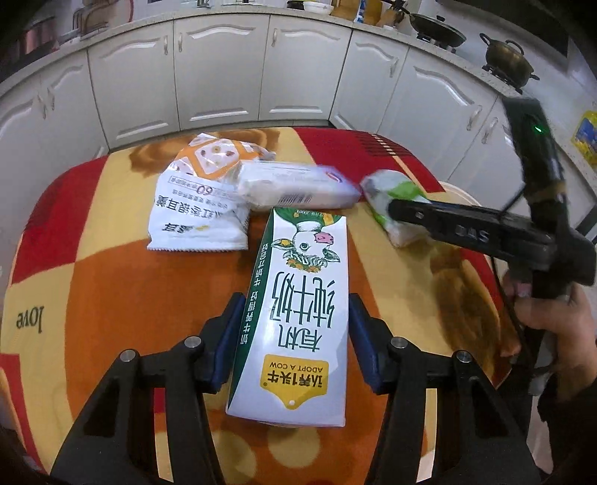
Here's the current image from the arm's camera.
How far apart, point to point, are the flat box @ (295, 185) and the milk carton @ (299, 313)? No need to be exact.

9 centimetres.

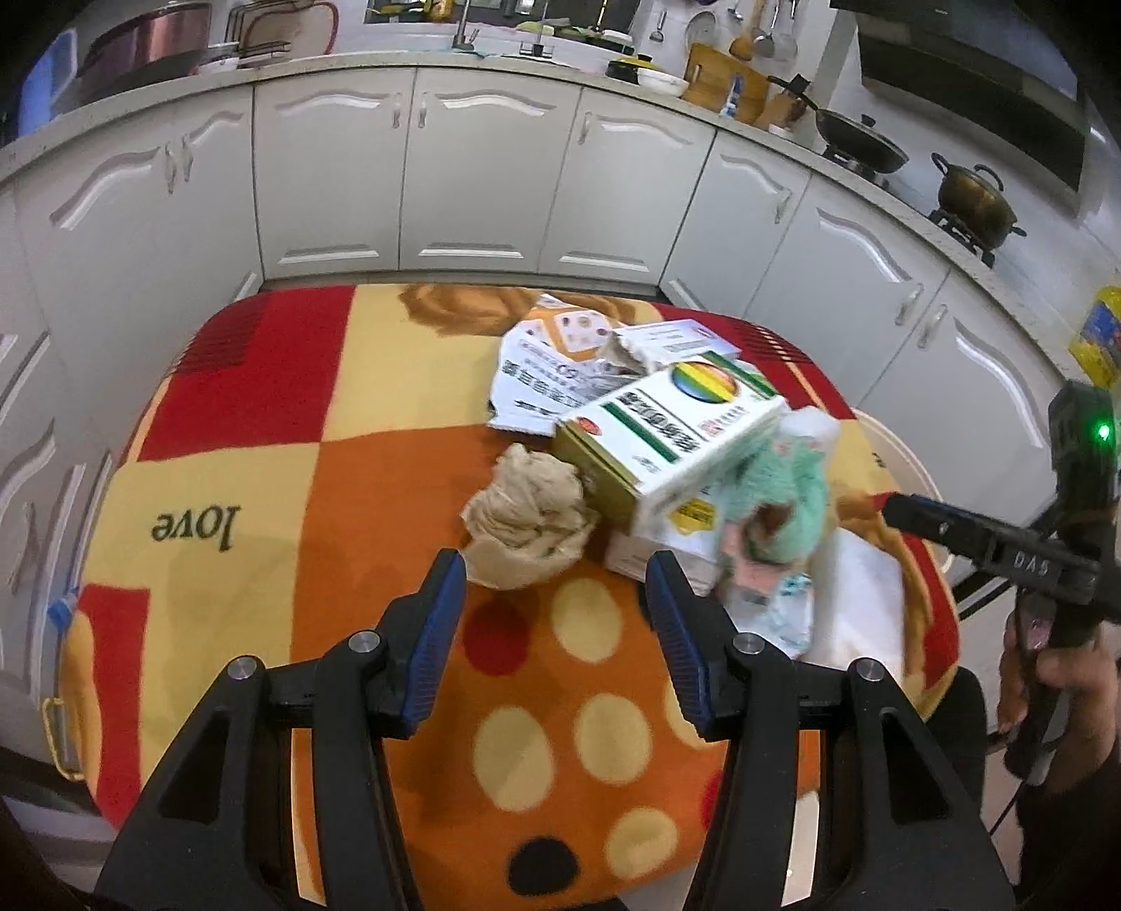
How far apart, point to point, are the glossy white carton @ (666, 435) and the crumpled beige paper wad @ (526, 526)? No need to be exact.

6 centimetres.

